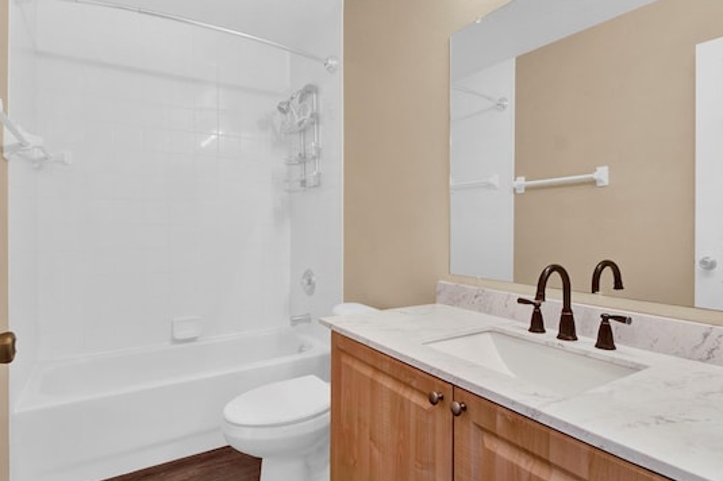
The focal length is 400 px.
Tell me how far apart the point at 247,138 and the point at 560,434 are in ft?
8.81

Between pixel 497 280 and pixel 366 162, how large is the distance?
3.18ft

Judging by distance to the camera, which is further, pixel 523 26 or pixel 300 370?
pixel 300 370

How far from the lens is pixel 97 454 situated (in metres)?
1.84

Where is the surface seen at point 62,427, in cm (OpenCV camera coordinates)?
(-129, 81, 177)

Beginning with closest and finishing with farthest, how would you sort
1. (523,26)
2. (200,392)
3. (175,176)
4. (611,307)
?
(611,307), (523,26), (200,392), (175,176)

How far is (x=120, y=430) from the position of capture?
1889 millimetres

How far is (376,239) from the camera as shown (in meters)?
2.04

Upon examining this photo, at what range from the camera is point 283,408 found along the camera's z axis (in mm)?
1660

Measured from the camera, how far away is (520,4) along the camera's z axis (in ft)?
4.43

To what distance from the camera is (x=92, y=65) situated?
93.8 inches

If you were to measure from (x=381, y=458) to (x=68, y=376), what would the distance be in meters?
2.06

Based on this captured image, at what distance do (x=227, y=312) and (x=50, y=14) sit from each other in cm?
203

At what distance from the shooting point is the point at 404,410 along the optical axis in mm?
1007

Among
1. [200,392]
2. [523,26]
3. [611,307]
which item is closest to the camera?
[611,307]

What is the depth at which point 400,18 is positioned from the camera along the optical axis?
1.85m

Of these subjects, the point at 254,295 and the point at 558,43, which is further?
the point at 254,295

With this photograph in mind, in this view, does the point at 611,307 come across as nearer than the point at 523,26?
Yes

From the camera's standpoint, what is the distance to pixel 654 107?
104 cm

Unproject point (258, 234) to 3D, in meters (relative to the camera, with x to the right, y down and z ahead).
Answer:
(-0.75, -0.05, 2.93)

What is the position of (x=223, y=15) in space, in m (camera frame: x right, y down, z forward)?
(-0.84, -1.38, 2.46)

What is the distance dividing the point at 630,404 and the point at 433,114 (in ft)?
4.29

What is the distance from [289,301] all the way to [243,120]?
4.44 feet
